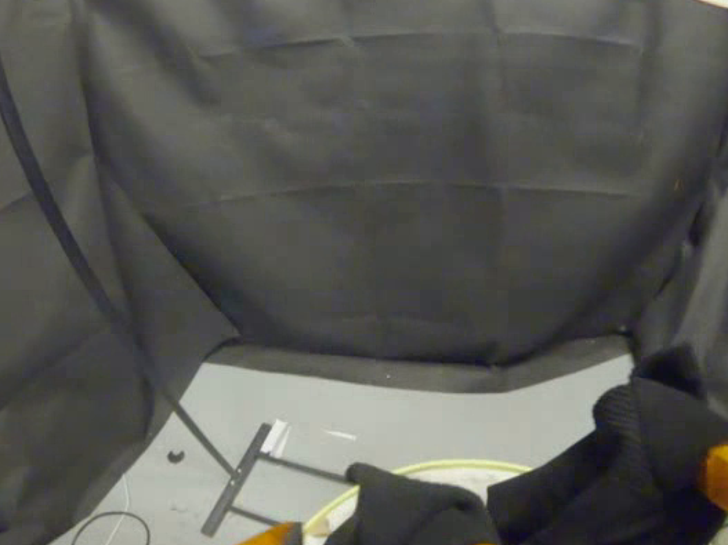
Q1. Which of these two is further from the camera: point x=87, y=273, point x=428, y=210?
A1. Point x=428, y=210

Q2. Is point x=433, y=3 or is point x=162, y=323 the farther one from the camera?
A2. Point x=162, y=323

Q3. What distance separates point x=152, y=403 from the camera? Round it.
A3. ~41 inches

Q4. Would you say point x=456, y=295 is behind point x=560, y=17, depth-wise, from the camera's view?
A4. Yes

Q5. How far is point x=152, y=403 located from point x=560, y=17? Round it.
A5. ~55 inches

